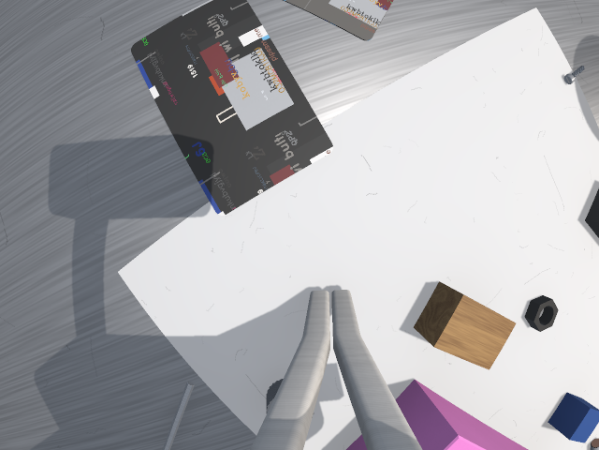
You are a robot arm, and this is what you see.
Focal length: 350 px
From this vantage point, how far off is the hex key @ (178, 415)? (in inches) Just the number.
5.7
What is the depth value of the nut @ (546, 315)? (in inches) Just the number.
6.0
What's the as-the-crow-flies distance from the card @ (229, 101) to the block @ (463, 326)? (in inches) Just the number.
5.2
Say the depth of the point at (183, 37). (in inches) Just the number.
5.1
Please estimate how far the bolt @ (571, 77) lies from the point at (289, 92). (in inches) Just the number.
6.0
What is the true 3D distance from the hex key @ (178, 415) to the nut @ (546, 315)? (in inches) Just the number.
7.6
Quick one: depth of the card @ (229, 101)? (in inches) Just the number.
5.3
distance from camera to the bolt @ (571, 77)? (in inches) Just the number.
5.5
